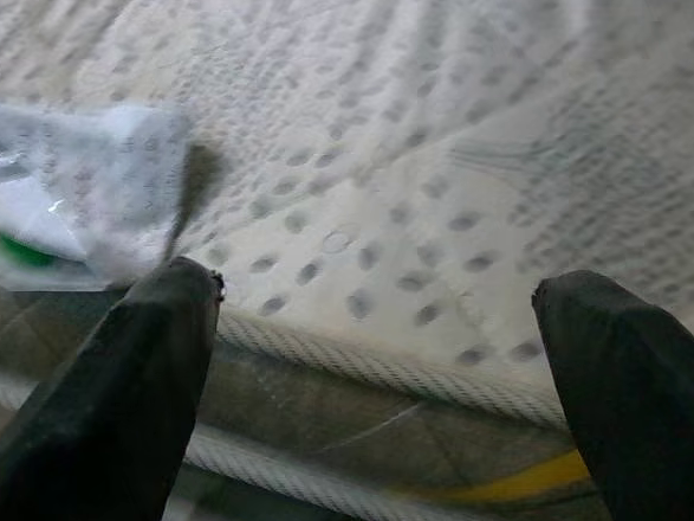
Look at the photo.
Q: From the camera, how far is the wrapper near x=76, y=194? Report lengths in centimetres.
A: 17.1 cm
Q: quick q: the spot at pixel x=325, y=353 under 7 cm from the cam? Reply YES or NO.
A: NO
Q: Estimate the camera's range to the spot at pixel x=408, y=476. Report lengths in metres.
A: 0.159 m
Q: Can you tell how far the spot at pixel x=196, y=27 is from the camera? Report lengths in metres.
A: 0.236 m
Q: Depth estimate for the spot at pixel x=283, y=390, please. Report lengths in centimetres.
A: 15.6 cm
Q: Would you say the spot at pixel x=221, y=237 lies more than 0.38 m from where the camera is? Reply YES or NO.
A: NO
